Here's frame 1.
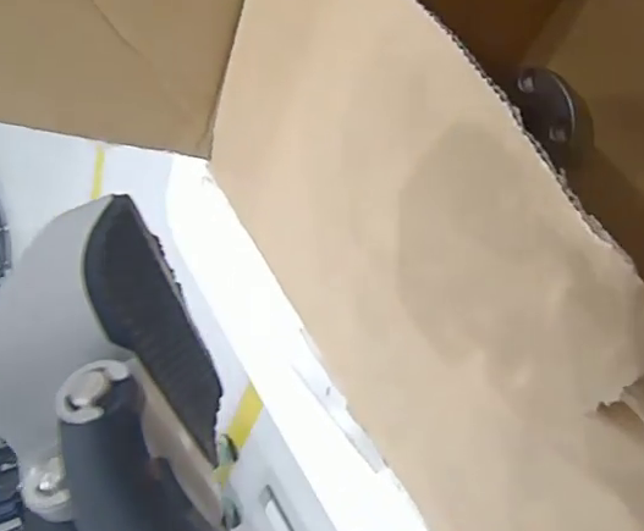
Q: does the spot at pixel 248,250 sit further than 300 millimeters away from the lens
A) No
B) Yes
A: B
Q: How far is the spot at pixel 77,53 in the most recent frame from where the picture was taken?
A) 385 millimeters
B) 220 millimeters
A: B
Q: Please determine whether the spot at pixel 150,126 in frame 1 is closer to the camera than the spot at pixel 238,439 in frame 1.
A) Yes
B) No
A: A
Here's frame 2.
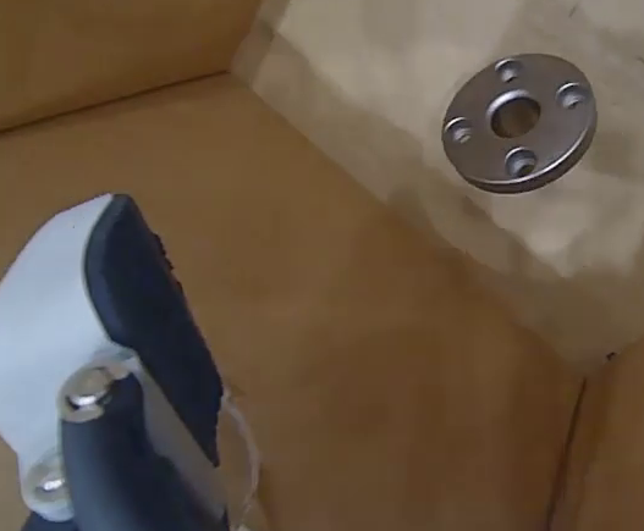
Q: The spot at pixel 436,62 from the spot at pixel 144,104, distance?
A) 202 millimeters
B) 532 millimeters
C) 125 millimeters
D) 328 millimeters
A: C
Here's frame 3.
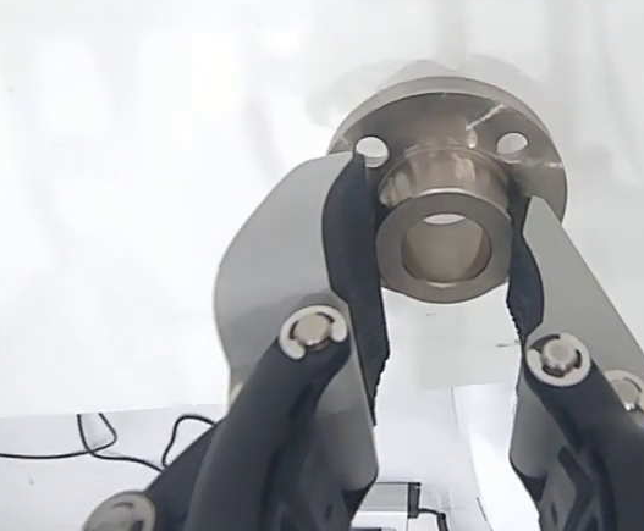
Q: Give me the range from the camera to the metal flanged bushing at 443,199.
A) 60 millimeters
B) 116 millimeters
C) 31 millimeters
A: B
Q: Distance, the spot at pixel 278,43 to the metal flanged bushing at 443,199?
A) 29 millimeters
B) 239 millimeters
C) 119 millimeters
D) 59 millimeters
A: D
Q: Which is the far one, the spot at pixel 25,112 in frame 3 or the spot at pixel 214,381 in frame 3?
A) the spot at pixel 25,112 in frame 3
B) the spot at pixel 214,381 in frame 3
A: B
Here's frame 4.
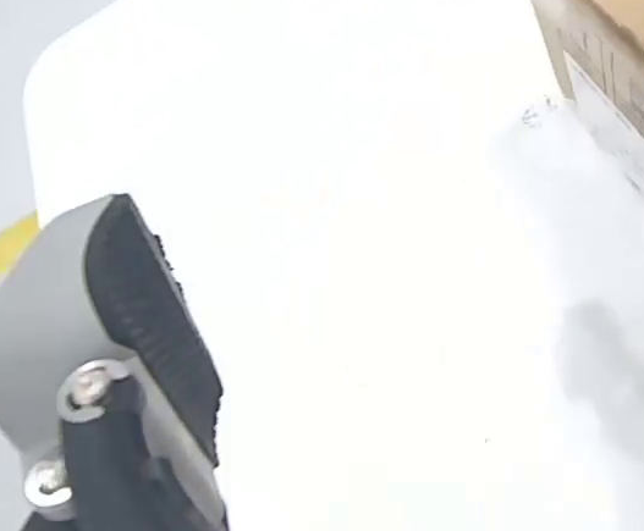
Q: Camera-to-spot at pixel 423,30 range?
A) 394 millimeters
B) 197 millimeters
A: A
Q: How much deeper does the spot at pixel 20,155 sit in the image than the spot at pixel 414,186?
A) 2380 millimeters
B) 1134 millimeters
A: B
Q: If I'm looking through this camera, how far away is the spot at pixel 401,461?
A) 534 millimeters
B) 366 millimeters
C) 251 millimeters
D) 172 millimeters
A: B
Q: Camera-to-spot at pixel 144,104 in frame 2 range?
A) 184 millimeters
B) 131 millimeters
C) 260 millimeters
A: C
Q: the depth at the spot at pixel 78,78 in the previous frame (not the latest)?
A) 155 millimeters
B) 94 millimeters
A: A
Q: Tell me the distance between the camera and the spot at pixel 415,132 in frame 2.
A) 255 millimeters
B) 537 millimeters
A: A
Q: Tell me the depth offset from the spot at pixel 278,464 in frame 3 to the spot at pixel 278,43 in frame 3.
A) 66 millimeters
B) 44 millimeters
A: A
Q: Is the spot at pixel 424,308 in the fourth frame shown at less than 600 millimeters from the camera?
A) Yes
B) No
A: A
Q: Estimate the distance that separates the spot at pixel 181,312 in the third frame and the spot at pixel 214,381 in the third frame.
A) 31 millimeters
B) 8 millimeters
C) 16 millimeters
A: A
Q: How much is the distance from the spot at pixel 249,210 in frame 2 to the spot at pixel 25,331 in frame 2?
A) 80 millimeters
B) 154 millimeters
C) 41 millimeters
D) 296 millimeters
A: B
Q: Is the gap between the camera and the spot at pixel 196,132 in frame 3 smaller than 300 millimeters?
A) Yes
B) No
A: A
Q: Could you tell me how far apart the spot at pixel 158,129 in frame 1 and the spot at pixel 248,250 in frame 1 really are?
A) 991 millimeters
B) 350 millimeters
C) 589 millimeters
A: B
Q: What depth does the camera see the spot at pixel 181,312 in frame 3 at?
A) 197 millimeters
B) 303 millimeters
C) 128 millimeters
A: A
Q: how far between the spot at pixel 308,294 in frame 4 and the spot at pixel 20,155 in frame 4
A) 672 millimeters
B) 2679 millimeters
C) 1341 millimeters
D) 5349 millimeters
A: C
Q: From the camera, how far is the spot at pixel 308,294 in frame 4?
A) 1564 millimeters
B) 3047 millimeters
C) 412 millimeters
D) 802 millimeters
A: C
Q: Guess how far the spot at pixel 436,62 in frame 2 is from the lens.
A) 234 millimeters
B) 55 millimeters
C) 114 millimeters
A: A
